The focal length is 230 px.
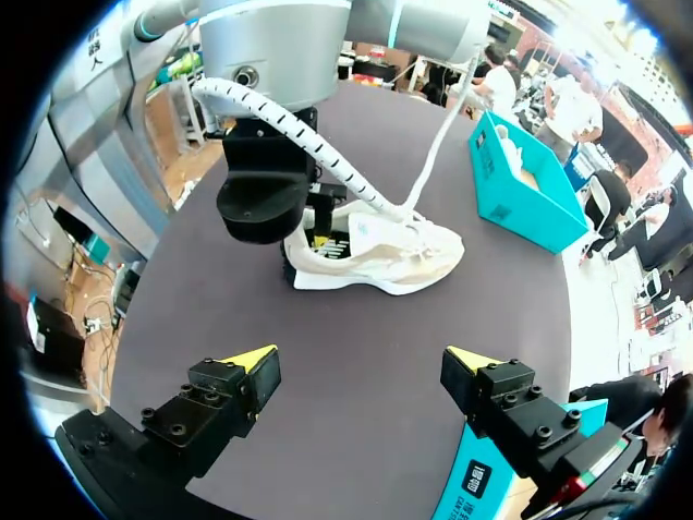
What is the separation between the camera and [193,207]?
0.402 metres

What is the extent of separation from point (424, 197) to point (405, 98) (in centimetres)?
56.6

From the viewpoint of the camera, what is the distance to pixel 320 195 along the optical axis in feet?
0.722

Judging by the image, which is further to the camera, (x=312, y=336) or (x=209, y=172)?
(x=209, y=172)

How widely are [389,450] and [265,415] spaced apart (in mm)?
188

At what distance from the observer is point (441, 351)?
0.320m

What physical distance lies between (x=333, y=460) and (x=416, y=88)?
305.8 cm

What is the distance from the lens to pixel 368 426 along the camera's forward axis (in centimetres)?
26.3

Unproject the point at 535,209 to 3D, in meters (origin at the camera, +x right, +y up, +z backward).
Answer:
(0.409, 0.115, -0.367)

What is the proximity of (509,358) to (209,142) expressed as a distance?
2391mm

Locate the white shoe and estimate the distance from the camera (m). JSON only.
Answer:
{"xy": [379, 255], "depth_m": 0.289}

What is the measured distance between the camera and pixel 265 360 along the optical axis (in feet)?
0.304

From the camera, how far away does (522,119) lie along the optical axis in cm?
277.2

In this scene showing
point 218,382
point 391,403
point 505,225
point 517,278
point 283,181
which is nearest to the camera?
point 218,382

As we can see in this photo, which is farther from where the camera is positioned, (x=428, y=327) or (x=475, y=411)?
(x=428, y=327)

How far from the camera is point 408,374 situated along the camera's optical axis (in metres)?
0.302

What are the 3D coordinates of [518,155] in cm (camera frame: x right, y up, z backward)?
(45.5, 29.0, -44.2)

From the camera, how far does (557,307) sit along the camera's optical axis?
14.51 inches
